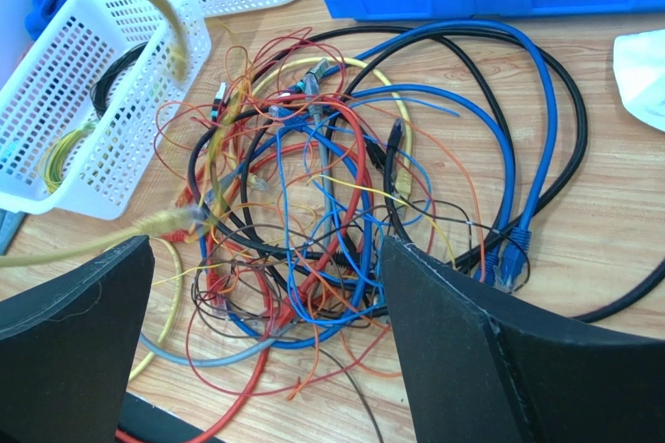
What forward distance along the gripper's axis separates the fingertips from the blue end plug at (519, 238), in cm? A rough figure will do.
8 centimeters.

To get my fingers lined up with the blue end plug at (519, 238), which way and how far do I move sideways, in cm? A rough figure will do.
17 centimeters to the right.

